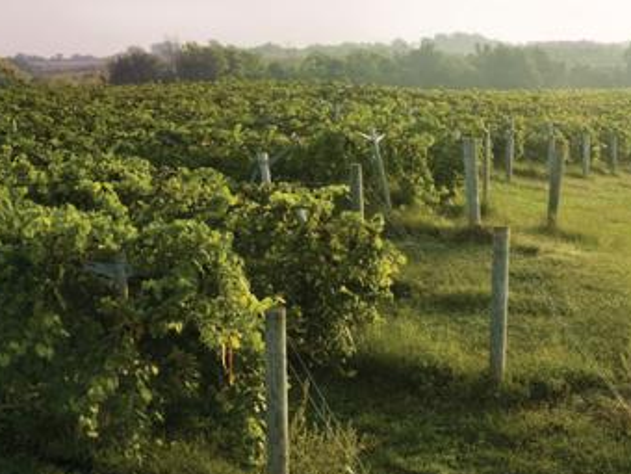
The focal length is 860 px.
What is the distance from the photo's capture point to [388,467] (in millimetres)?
7788

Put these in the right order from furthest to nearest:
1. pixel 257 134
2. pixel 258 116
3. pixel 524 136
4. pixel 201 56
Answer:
pixel 201 56, pixel 524 136, pixel 258 116, pixel 257 134

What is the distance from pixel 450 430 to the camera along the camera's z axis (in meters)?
8.54

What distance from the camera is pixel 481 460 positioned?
311 inches

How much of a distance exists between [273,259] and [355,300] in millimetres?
953

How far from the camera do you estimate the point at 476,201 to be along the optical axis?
16612mm

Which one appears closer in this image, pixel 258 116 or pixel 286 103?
pixel 258 116

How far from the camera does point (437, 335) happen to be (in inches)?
427

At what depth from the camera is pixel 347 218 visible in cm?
907

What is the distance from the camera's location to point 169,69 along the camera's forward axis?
7704 centimetres

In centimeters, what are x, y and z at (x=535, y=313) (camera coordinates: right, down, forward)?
(292, 101, 1178)

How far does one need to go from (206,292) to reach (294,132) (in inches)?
501

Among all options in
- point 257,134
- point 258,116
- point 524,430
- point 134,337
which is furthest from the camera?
point 258,116

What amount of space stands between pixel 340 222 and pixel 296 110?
15.8 m

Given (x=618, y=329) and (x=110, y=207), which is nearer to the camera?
(x=110, y=207)

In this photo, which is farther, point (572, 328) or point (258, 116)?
point (258, 116)

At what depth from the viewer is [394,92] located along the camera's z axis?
47.5 metres

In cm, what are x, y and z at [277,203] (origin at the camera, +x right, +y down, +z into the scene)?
(-41, -35, 907)

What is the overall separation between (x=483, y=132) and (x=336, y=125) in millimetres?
7446

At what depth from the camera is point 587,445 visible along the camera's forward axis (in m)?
8.08

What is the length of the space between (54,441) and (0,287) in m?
1.57

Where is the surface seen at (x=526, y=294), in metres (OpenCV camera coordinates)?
(2.99, 0.82, 12.56)

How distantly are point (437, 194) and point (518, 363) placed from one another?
8.62m
